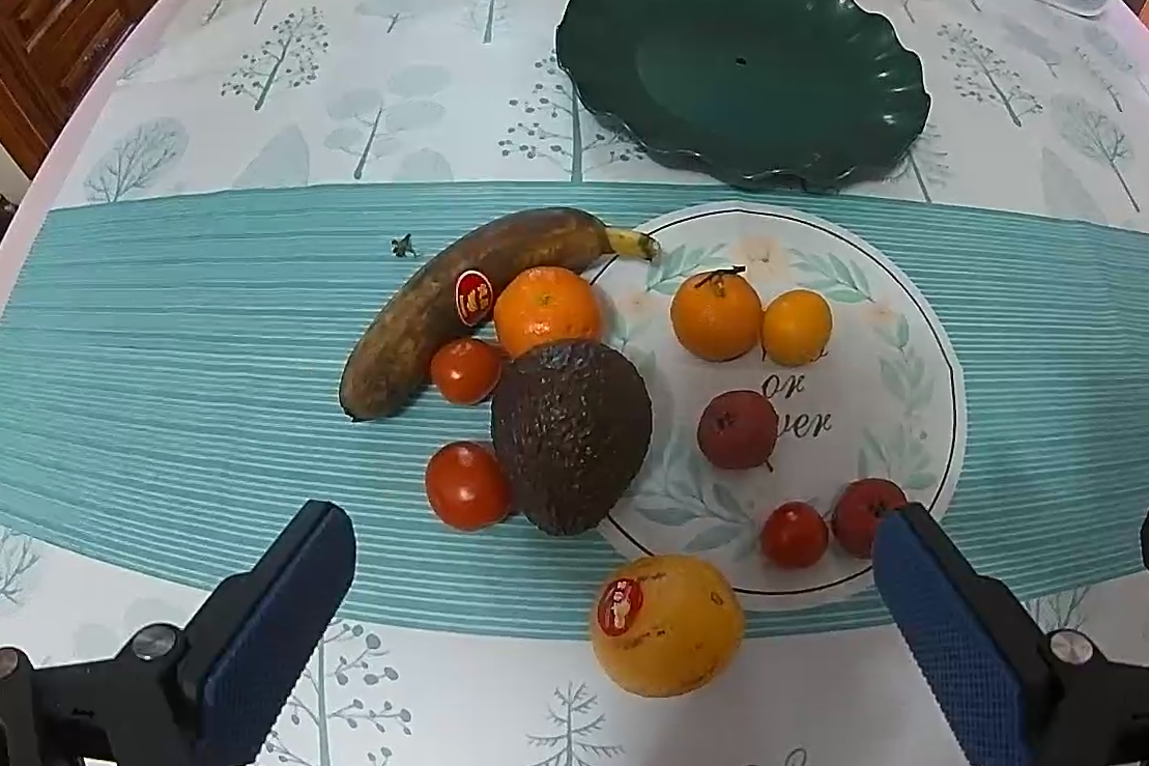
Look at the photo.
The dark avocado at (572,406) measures 6cm across.
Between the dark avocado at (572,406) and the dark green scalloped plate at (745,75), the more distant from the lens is the dark green scalloped plate.
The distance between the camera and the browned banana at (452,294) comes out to 27cm.
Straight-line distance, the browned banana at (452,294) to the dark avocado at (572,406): 8cm.
